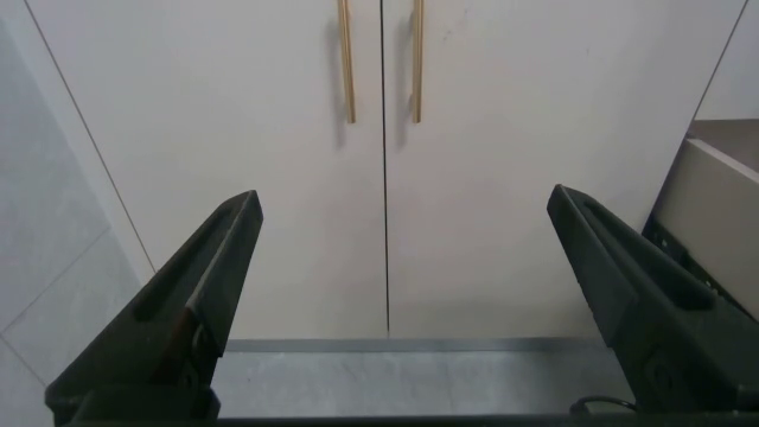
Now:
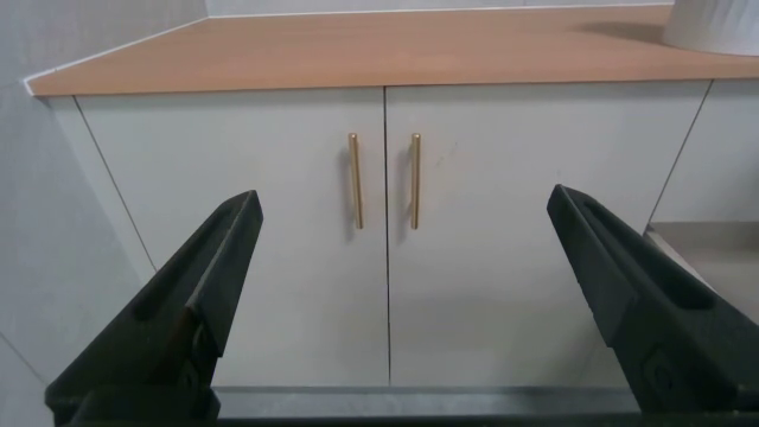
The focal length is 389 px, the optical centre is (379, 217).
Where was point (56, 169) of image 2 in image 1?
out of view
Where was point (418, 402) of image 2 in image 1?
[419, 361]
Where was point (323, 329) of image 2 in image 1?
[312, 265]
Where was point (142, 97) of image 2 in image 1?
out of view
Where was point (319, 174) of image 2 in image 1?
[304, 53]
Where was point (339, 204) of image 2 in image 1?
[328, 95]
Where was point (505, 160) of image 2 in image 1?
[524, 32]
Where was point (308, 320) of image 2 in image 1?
[295, 254]
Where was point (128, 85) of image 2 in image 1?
out of view
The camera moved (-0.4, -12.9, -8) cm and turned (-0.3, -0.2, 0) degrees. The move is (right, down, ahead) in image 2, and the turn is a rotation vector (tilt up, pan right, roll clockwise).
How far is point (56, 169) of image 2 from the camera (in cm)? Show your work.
Match in image 1: out of view, so can't triangulate
Depth by eye ≈ 48.2 cm
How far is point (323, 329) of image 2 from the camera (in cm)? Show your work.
Match in image 1: (312, 265)
Lens distortion: small
Corrected for the turn = (312, 265) rotated by (0.3, 0.2, 0) degrees = (313, 263)
Shift in y = 263 - 329 = -66 px
Pixels from centre = 263 - 217 = 46 px
Depth = (focal length · move down - pixels from centre · move ahead) / shift = (389 · (-12.9) - 46 · (-8)) / (-66) = (-5018.1 - (-368)) / (-66) = -4650.1 / (-66) = 70.5 cm
